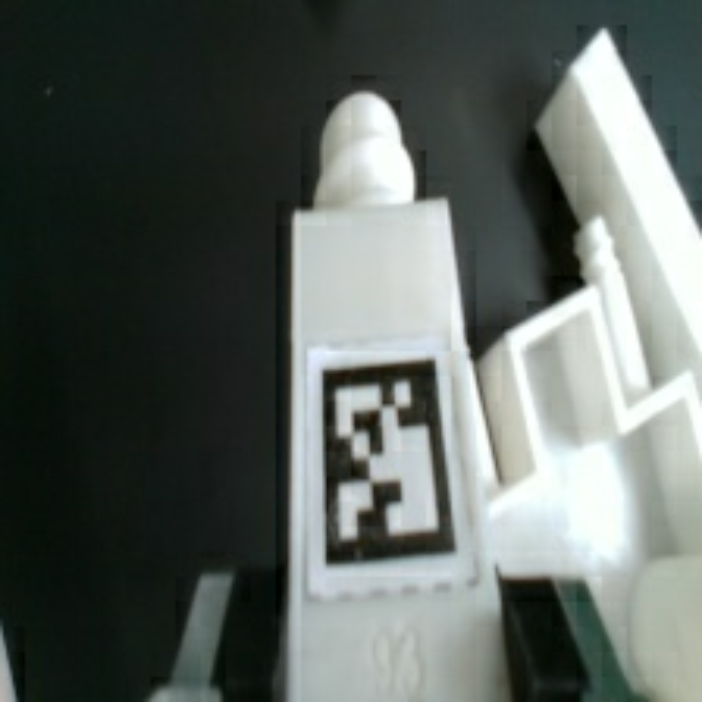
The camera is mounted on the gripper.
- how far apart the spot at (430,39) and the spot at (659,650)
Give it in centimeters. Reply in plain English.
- Approximately 17.4 cm.
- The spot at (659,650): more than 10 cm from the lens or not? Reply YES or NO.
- YES
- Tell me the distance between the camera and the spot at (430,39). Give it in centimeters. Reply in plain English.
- Roughly 23.4 cm from the viewpoint.
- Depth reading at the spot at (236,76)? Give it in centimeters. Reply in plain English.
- Depth: 21.7 cm.
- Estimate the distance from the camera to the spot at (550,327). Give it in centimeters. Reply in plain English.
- Looks like 19.5 cm.
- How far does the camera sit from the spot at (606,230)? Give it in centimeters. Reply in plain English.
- Approximately 21.4 cm.
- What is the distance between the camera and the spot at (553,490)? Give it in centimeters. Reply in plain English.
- It's 21.1 cm away.
